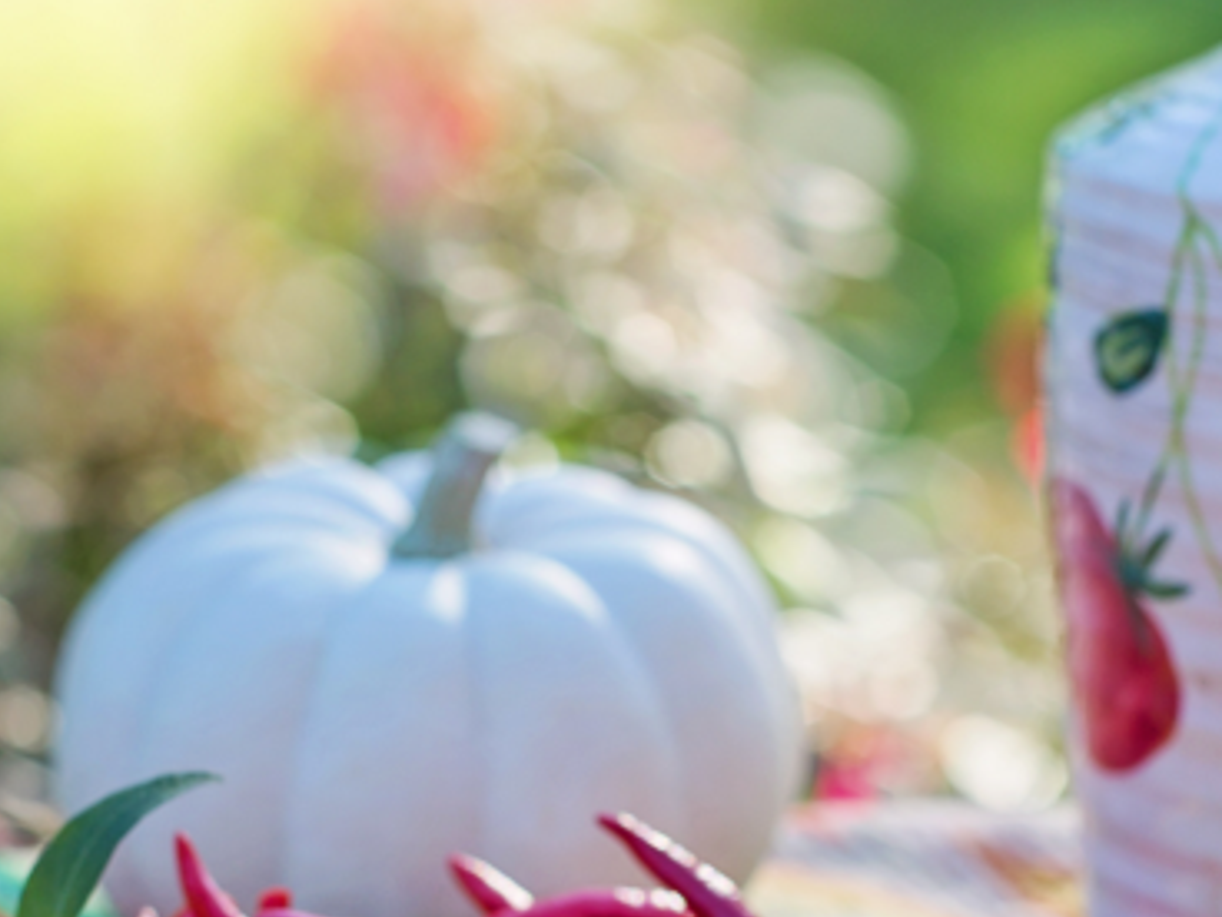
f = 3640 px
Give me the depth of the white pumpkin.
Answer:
672 millimeters from the camera.
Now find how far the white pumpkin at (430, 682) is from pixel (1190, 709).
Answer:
Around 138 millimeters.
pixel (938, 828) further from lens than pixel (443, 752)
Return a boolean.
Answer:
True
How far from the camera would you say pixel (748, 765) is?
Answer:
The camera is 700 millimeters from pixel (748, 765).
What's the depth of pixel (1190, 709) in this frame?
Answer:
Looks like 631 millimeters.
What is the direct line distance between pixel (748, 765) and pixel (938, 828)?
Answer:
Best guess: 154 millimeters.
